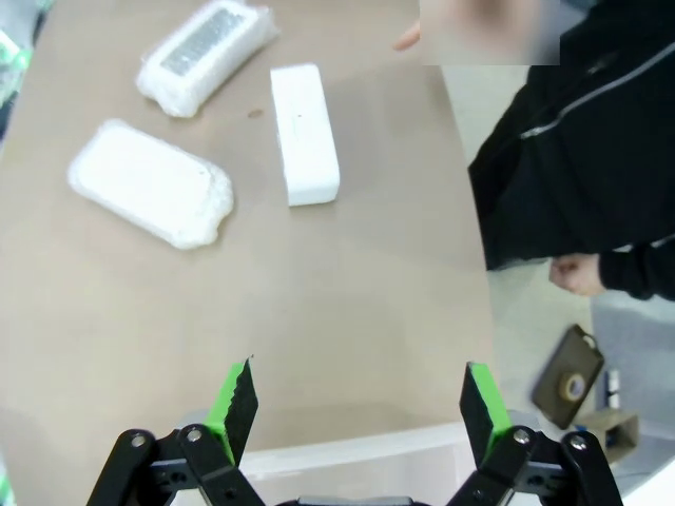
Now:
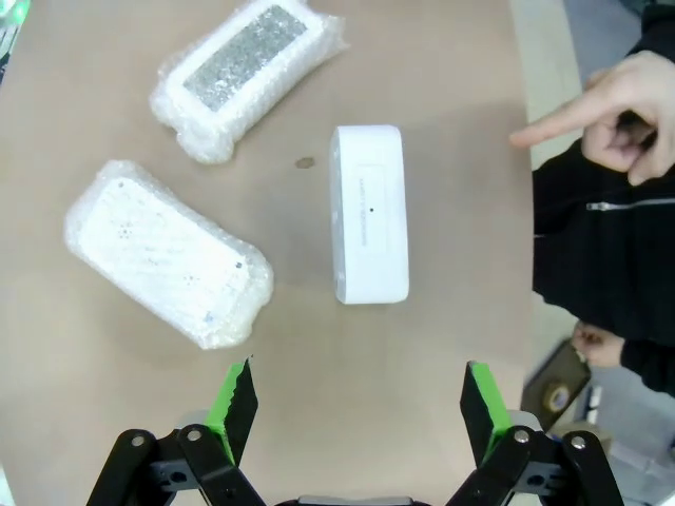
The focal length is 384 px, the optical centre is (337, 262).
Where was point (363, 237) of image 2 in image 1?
[295, 136]
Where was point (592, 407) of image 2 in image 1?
[612, 392]
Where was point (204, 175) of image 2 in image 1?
[177, 132]
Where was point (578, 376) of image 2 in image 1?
[591, 363]
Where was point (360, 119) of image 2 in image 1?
hidden
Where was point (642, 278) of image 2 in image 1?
[585, 175]
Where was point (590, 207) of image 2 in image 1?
[523, 136]
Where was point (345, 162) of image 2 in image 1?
[277, 90]
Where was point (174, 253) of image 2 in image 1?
[152, 171]
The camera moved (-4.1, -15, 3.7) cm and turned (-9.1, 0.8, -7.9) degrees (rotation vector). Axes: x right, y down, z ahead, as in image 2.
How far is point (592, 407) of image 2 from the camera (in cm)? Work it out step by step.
Same point in image 1: (612, 392)
Lens distortion: too large to triangulate
Depth by eye ≈ 143.5 cm
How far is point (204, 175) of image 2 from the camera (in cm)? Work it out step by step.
Same point in image 1: (177, 132)
Lens distortion: too large to triangulate
Depth by eye ≈ 31.4 cm
